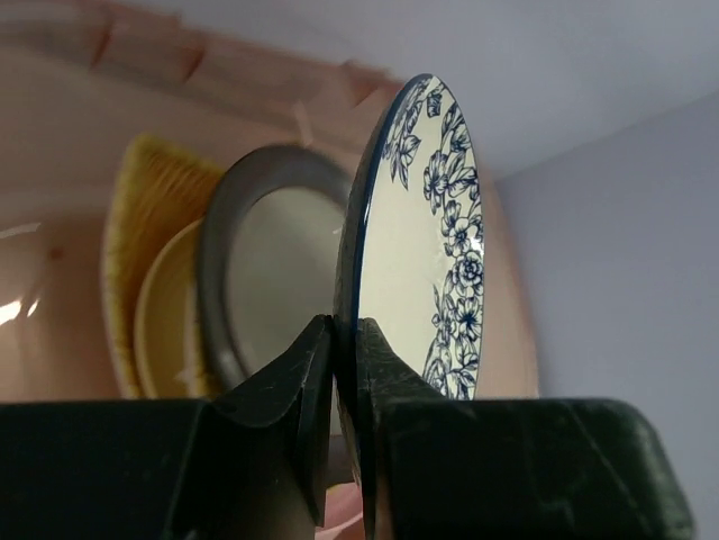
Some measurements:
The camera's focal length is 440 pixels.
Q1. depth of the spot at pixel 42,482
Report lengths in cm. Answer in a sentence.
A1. The distance between the lens and the spot at pixel 42,482 is 3.1 cm.

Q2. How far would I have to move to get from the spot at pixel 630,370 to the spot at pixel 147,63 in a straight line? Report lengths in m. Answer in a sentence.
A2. Between the spot at pixel 630,370 and the spot at pixel 147,63, the distance is 0.739 m.

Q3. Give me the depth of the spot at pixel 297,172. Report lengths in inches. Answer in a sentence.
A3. From where the picture was taken, the spot at pixel 297,172 is about 11.1 in away.

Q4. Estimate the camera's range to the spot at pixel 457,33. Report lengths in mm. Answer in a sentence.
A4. The distance between the lens and the spot at pixel 457,33 is 401 mm.

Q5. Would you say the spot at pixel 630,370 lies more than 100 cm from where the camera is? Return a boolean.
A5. false

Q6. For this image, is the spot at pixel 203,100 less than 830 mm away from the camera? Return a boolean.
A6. true

